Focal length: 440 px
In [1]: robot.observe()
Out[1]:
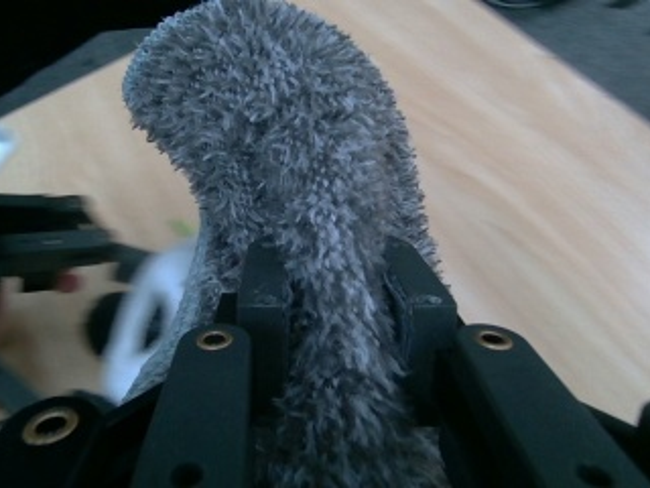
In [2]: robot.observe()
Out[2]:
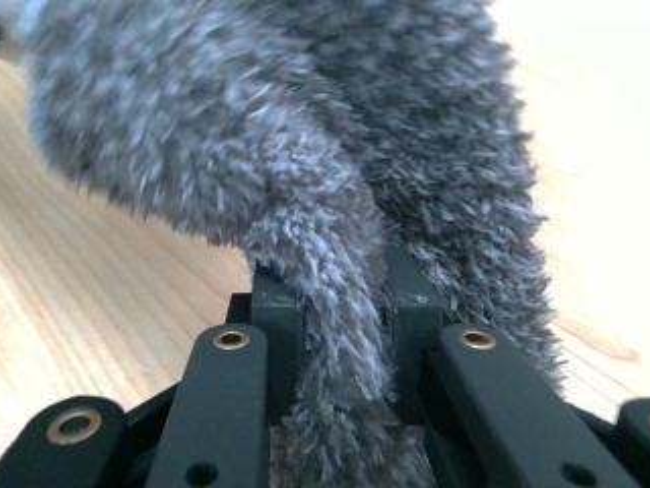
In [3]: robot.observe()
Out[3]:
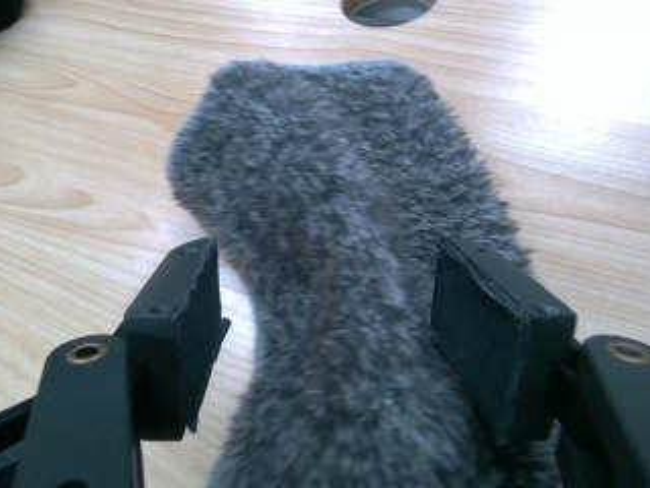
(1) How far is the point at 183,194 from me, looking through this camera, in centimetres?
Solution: 16.6 centimetres
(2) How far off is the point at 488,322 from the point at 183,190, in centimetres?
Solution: 12.3 centimetres
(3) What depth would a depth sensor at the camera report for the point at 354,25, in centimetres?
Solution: 22.6 centimetres
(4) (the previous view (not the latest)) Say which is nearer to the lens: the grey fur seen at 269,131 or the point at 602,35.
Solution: the grey fur seen at 269,131
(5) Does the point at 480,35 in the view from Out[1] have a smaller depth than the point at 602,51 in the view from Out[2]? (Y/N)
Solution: N
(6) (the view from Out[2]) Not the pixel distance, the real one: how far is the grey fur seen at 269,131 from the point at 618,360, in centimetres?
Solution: 16.7 centimetres
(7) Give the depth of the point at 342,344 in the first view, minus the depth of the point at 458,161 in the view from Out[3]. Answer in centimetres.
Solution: -8.3 centimetres
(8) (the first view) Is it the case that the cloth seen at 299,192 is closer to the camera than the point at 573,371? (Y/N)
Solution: Y
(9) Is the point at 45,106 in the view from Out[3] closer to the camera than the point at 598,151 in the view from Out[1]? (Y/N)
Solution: Y
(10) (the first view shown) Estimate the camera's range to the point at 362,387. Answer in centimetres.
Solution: 7.6 centimetres
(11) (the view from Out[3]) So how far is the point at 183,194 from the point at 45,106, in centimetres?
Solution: 13.8 centimetres
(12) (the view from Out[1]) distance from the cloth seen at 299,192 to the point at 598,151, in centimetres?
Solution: 29.9 centimetres
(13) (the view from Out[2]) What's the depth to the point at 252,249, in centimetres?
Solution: 8.5 centimetres
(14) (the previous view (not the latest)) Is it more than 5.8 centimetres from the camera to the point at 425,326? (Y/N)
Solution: Y
